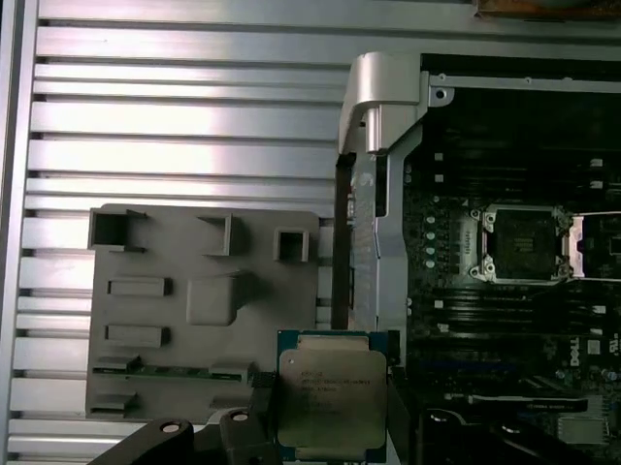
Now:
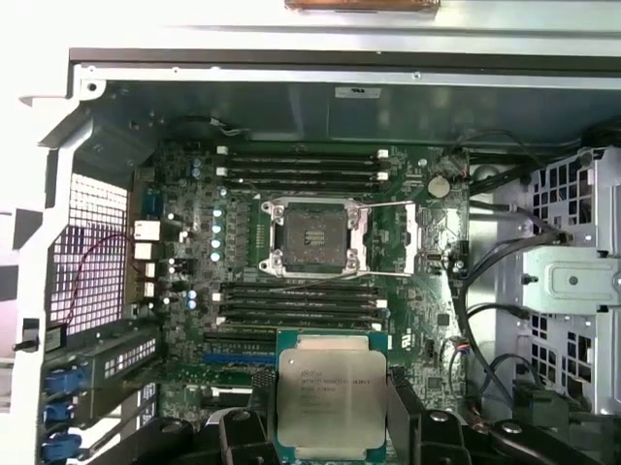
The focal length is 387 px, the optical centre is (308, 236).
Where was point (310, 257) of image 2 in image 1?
[520, 264]
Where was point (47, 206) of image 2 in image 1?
[377, 215]
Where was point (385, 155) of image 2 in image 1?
[599, 164]
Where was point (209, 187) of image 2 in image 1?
[415, 193]
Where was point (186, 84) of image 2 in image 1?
[526, 94]
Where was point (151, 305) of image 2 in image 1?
hidden
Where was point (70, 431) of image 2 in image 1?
hidden
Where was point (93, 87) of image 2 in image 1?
[440, 95]
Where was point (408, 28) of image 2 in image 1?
[596, 37]
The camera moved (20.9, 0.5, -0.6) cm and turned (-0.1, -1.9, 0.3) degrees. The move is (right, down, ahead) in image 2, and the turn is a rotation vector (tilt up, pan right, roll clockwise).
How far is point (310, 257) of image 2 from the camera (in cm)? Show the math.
Same point in image 1: (520, 264)
Lens distortion: small
With the camera's turn undone = (520, 264) rotated by (0.1, 1.9, -0.3) degrees = (537, 263)
Disparity in x = 537 - 310 = 227 px
Pixels from centre = 537 - 308 = 229 px
Depth = (focal length * move right - pixels from centre * move ahead) / disparity = (387 * 20.9 - 229 * (-0.6)) / 227 = (8088.3 - (-137.4)) / 227 = 8225.7 / 227 = 36.2 cm
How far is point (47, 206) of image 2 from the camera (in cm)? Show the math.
Same point in image 1: (377, 215)
Lens distortion: small
With the camera's turn undone = (377, 215) rotated by (0.1, 1.9, -0.3) degrees = (390, 214)
Disparity in x = 390 - 47 = 343 px
Pixels from centre = 390 - 308 = 82 px
Depth = (focal length * move right - pixels from centre * move ahead) / disparity = (387 * 20.9 - 82 * (-0.6)) / 343 = (8088.3 - (-49.2)) / 343 = 8137.5 / 343 = 23.7 cm
